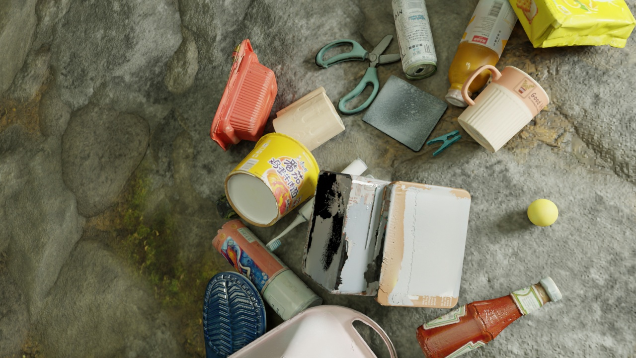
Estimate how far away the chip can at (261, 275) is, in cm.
78.9
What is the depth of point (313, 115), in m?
0.785
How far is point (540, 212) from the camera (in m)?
0.643
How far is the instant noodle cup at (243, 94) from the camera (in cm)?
84.0
